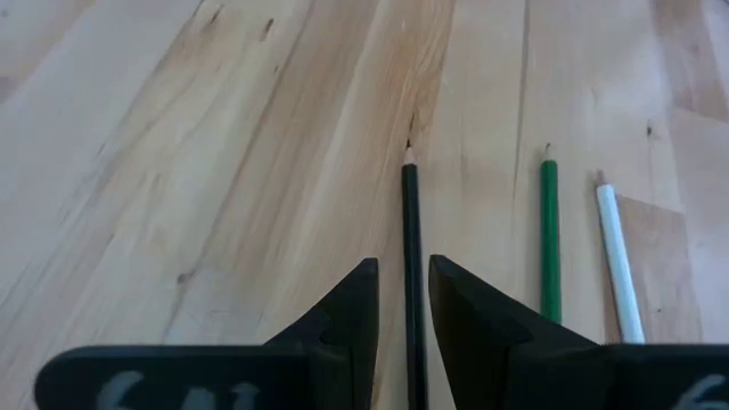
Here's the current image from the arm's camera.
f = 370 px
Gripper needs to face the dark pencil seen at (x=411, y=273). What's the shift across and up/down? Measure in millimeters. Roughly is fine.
right by 7 mm; down by 18 mm
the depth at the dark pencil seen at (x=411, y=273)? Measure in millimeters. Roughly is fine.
144 mm
